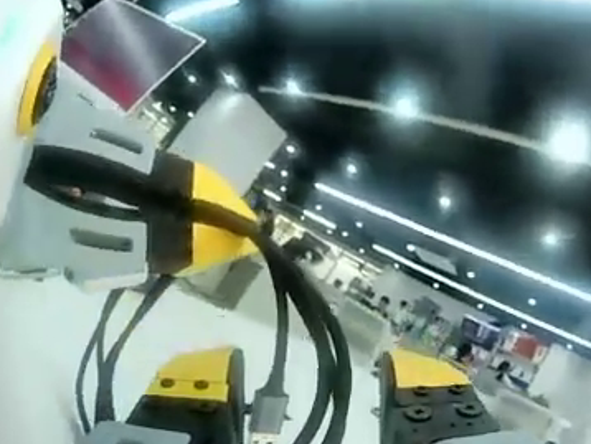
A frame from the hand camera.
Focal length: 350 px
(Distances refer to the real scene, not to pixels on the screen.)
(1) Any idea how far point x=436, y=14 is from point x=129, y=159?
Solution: The direct distance between point x=436, y=14 and point x=129, y=159 works out to 2.76 m.
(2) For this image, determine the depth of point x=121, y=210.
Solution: Point x=121, y=210 lies at roughly 0.14 m from the camera.
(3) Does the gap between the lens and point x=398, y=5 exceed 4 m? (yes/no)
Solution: No
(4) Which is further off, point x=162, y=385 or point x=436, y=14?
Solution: Of point x=162, y=385 and point x=436, y=14, the more remote from the camera is point x=436, y=14.
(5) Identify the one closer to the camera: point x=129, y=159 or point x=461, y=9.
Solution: Comparing how far point x=129, y=159 and point x=461, y=9 are from the camera, the nearer is point x=129, y=159.
